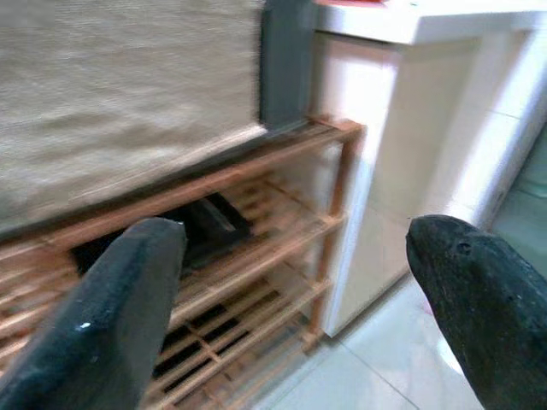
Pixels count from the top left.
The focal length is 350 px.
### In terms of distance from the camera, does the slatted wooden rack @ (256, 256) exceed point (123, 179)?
yes

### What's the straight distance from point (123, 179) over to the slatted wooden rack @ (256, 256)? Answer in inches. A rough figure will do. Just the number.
11

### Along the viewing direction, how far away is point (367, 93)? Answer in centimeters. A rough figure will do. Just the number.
53

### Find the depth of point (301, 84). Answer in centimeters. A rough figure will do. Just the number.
44

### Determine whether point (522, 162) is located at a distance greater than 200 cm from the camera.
no

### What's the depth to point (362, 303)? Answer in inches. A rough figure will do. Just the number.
34

